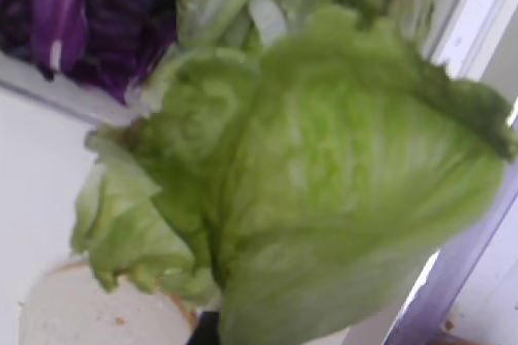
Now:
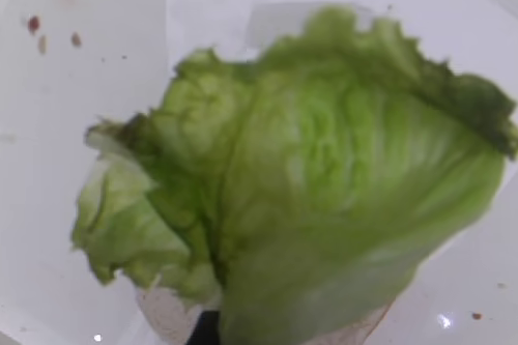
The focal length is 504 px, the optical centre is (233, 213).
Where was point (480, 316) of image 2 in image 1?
out of view
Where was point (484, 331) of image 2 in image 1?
out of view
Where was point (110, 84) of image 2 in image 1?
out of view
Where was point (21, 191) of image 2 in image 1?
out of view
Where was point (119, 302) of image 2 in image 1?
out of view
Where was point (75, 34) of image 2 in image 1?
out of view
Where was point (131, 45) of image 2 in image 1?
out of view
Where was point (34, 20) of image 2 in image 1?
out of view
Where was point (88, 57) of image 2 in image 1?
out of view
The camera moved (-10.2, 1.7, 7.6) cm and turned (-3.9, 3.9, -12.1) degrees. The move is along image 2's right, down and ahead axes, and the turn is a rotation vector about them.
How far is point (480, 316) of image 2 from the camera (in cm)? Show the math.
Match in image 1: out of view, so can't triangulate
Depth ~ 18.2 cm
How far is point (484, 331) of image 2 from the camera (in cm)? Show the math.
Match in image 1: out of view, so can't triangulate
Depth ~ 18.4 cm
